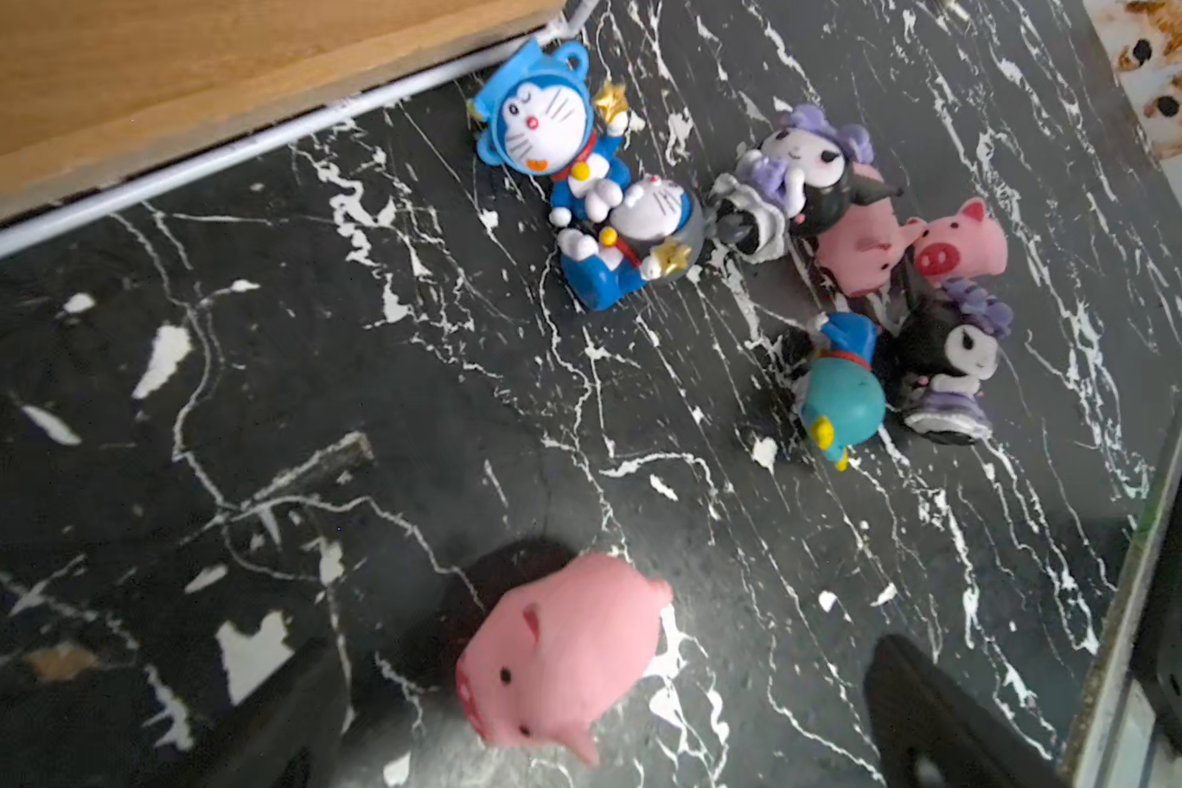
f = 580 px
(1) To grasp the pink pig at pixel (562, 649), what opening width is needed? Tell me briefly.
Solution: Close to 3.4 centimetres.
